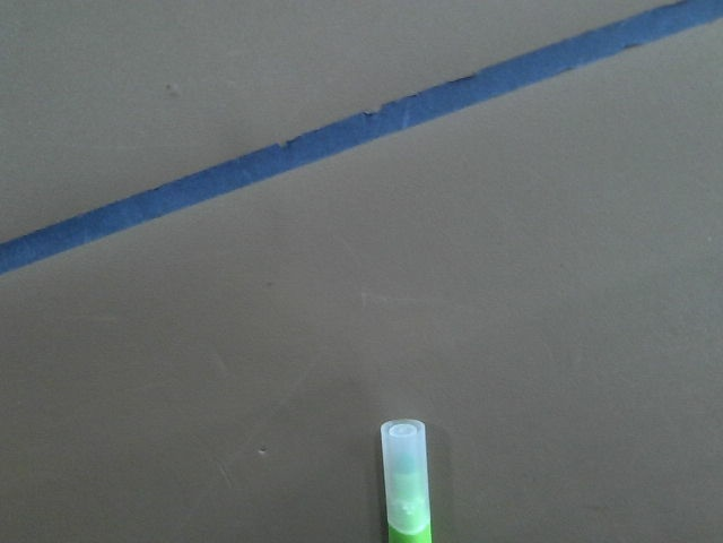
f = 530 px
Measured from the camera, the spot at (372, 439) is 192 mm away.
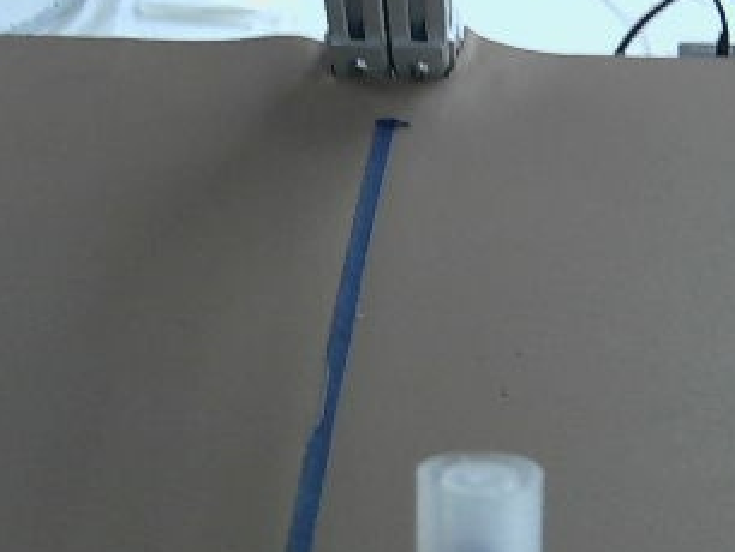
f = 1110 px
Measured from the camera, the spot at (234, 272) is 518 mm away.
